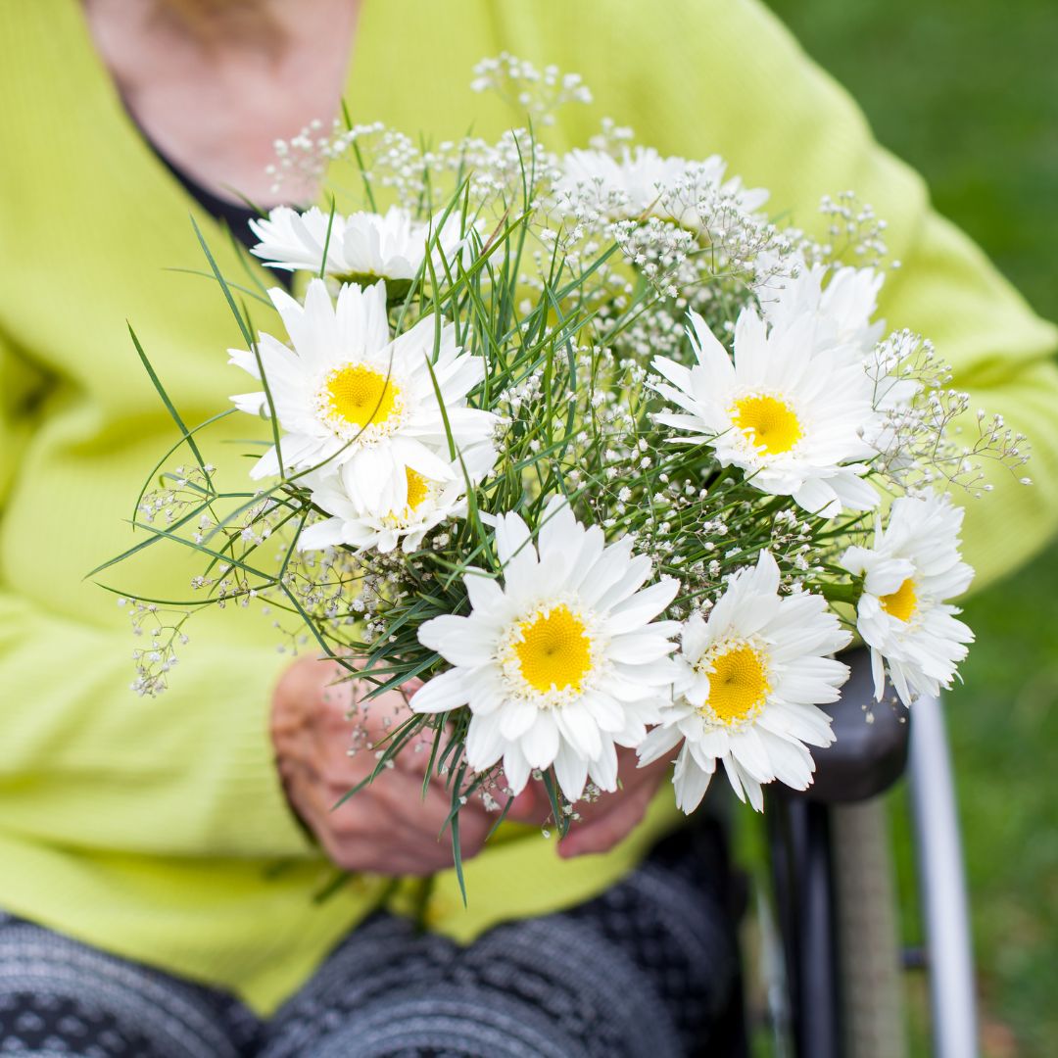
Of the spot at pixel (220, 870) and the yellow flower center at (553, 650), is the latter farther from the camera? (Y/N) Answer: N
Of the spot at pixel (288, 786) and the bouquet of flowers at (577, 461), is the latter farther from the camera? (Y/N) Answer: N
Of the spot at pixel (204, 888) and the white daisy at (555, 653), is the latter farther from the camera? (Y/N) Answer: N
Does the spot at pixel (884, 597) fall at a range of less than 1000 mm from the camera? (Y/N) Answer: Y
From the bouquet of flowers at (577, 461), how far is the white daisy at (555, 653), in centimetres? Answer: Around 7.6 cm
